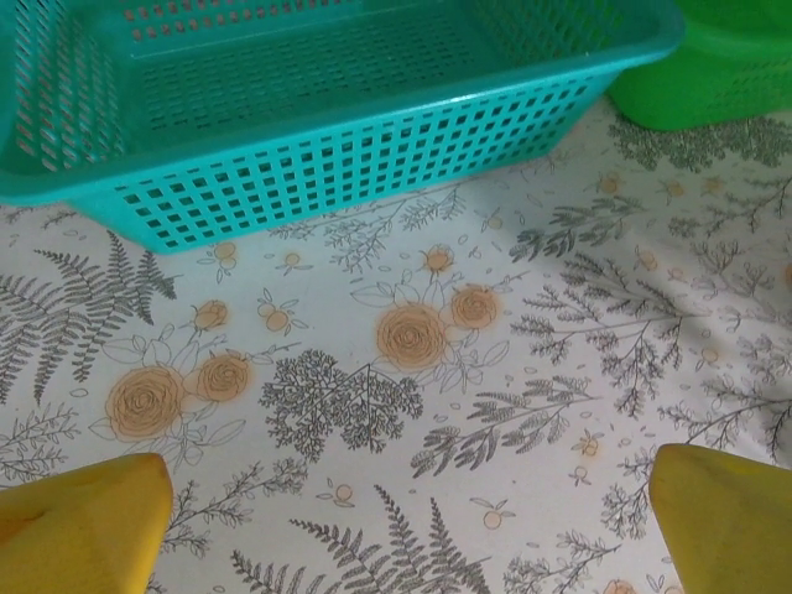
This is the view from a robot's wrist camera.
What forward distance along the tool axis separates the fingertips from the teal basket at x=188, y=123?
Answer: Approx. 29.4cm
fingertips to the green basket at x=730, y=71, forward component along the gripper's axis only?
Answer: Approx. 24.9cm
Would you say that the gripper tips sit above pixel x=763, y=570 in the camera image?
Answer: Yes
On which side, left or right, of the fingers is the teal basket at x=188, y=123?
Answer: Left
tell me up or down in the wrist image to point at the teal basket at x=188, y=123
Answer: Up
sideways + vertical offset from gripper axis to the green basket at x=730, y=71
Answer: 19.6cm to the right and 6.9cm up
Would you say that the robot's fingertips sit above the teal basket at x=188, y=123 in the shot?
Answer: No
